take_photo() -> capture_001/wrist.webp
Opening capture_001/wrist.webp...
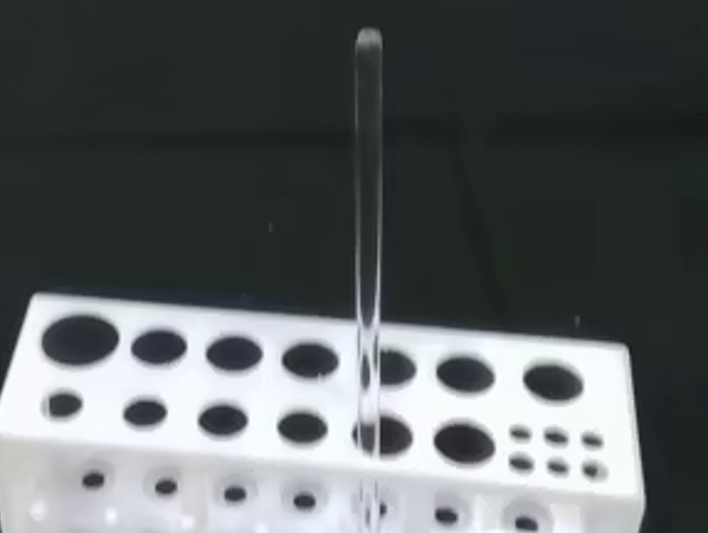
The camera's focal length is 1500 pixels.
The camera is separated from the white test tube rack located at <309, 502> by 0.564 m.
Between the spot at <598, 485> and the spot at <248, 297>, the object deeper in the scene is the spot at <248, 297>.
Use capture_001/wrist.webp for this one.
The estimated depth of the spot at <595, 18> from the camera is 0.887 m.
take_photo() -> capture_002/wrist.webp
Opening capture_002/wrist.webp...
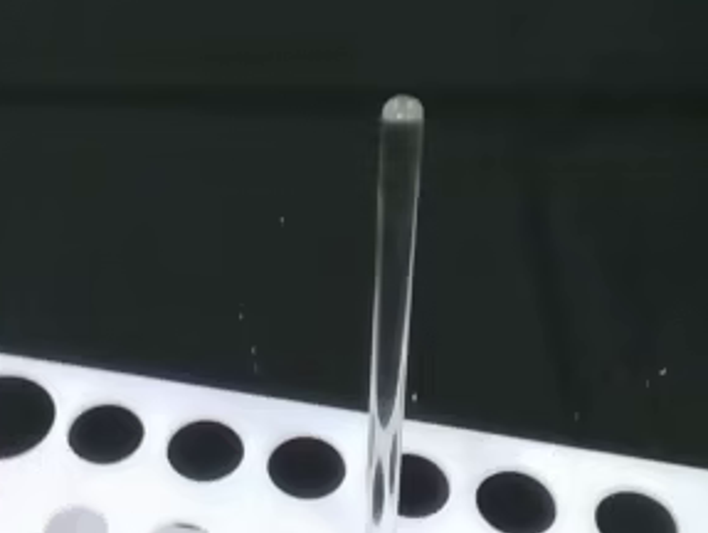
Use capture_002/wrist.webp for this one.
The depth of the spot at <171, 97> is 0.639 m.
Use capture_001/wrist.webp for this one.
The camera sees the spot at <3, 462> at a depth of 0.540 m.
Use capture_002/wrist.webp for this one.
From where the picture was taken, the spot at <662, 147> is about 0.636 m away.
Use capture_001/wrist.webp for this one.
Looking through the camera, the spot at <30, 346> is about 0.561 m away.
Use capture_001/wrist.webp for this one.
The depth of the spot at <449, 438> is 0.552 m.
